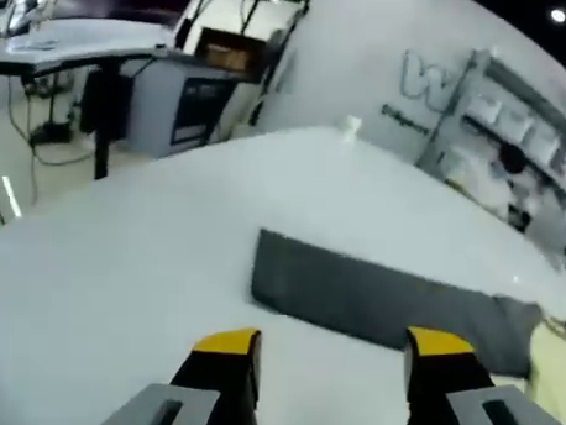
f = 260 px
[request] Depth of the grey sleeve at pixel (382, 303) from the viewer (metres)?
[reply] 0.21 m
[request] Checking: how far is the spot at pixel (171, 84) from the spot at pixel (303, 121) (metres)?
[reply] 1.41 m
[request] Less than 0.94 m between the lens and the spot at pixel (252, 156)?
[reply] yes
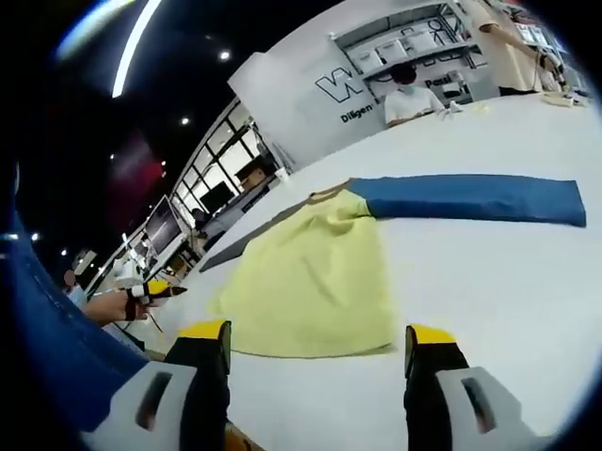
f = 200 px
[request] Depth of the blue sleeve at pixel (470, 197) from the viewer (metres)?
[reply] 0.18 m
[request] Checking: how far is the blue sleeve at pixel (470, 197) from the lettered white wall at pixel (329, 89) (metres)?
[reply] 2.83 m
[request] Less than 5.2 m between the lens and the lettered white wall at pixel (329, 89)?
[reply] yes
